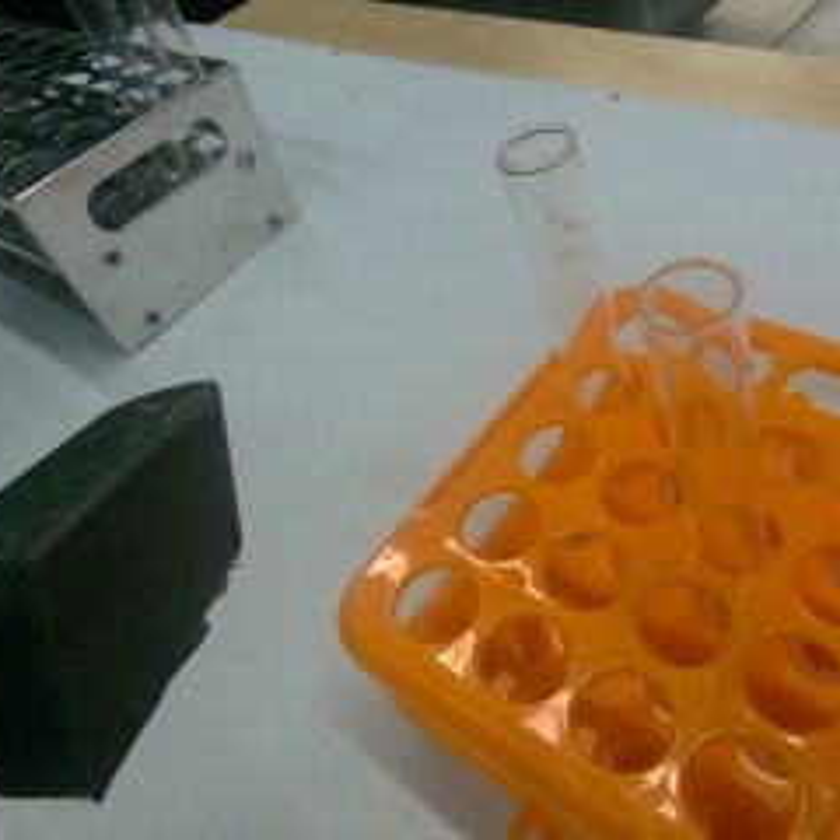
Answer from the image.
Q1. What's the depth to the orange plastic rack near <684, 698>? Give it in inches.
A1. 5.4 in.

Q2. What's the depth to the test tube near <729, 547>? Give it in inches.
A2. 5.9 in.

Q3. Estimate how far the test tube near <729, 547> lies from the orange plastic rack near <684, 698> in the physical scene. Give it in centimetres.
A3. 3.1 cm.

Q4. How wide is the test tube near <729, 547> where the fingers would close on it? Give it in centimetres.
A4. 1.4 cm.

